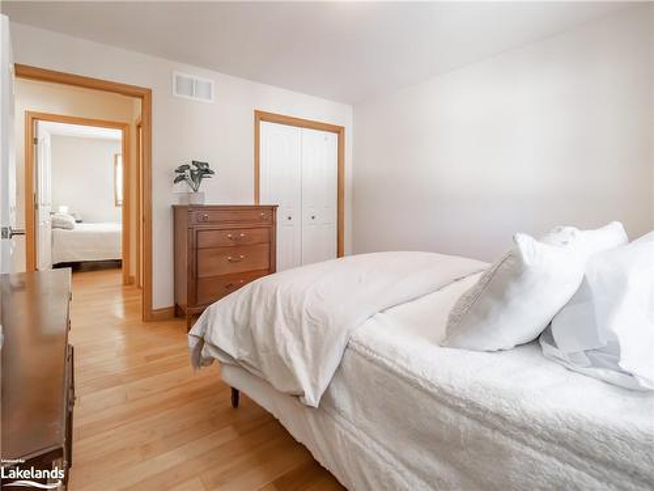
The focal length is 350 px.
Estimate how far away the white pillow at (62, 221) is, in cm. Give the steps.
Edges: (51, 220), (75, 222)
Real size ≈ 40.6 cm
Size in the image = √((75 - 51)² + (222 - 220)²) = 24 px
Depth = focal length · real size / size in the image = 350 · 40.6 / 24 = 592.1 cm
